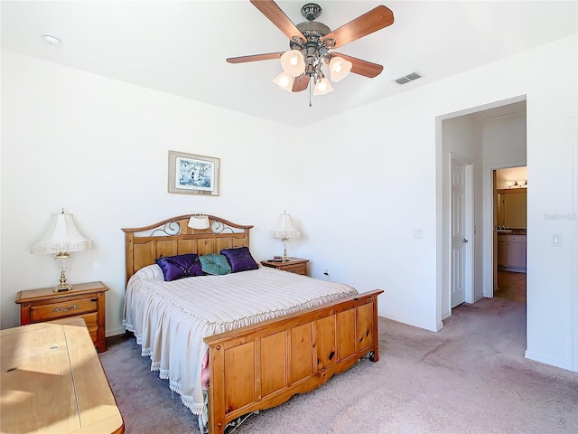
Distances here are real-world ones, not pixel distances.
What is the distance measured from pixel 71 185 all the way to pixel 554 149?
4.66 m

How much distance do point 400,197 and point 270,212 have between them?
205cm

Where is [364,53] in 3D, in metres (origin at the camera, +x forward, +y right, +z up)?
(2.77, 0.70, 1.52)

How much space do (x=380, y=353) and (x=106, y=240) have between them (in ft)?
10.3

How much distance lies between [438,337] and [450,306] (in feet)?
3.23

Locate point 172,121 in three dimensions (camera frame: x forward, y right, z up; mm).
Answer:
(3773, -1482, 1207)

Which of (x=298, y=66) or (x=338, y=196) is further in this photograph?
(x=338, y=196)

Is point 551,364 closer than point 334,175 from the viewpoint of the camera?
Yes

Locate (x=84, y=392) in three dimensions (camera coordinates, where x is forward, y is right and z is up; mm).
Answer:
(1025, -704, -605)

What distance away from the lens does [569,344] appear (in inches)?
101

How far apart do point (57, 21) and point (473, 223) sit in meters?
5.54

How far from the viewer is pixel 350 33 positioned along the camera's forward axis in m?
1.88

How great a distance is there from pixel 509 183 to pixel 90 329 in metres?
8.99

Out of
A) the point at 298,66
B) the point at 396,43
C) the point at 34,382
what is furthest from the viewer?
the point at 396,43

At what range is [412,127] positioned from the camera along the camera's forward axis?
3.64 metres

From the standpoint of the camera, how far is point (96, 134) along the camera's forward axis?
10.7 feet

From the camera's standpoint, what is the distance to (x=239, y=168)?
4.48 meters

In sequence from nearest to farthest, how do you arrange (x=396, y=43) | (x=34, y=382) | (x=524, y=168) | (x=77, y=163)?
(x=34, y=382) → (x=396, y=43) → (x=77, y=163) → (x=524, y=168)

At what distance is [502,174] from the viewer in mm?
7488

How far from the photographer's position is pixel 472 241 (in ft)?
15.3

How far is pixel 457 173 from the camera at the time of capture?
176 inches

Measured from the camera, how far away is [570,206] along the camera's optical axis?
2561mm
